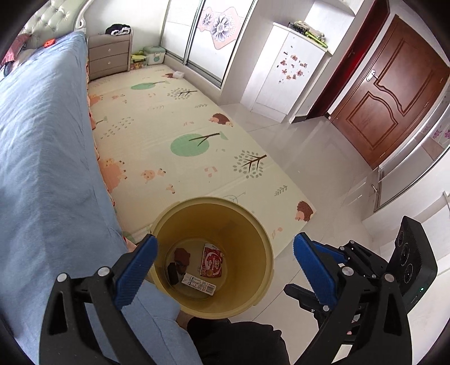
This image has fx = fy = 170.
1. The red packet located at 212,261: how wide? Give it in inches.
Something like 2.9 in.
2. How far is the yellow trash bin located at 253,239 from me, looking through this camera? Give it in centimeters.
Around 44.3 cm.
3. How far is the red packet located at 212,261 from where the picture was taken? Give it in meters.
That's 0.574 m.
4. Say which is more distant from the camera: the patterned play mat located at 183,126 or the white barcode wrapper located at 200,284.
The more distant is the patterned play mat.
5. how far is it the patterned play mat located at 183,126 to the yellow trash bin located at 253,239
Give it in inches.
They're about 29.8 in apart.
